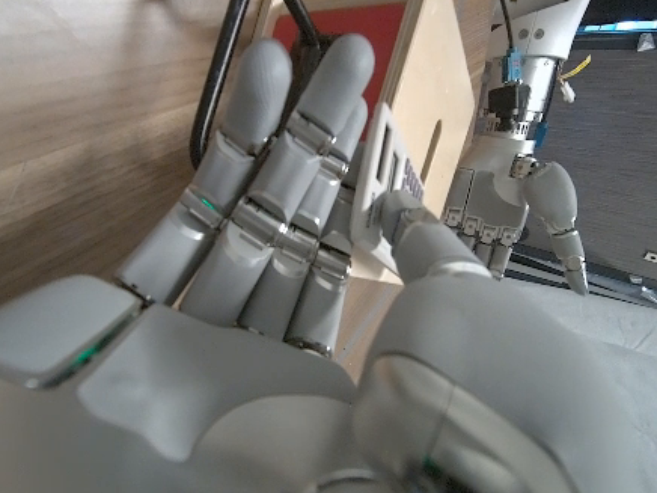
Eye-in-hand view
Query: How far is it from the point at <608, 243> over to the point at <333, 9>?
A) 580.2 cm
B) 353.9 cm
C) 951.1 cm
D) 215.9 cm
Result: D)
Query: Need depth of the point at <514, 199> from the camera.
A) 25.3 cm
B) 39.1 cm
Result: B)
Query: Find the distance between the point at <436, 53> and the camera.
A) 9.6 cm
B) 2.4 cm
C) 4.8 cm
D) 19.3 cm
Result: D)
